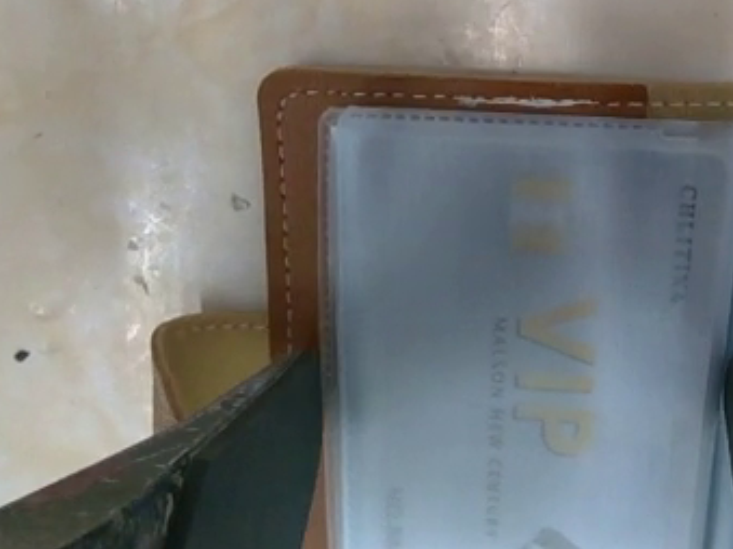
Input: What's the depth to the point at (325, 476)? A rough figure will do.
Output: The point at (325, 476) sits about 15 cm away.
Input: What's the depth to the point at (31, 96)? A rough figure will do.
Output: The point at (31, 96) sits about 16 cm away.
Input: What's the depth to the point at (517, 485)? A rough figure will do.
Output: The point at (517, 485) sits about 15 cm away.
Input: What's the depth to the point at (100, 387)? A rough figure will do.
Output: The point at (100, 387) sits about 17 cm away.
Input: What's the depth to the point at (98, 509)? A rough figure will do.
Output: The point at (98, 509) sits about 9 cm away.
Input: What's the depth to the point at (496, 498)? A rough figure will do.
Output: The point at (496, 498) sits about 15 cm away.
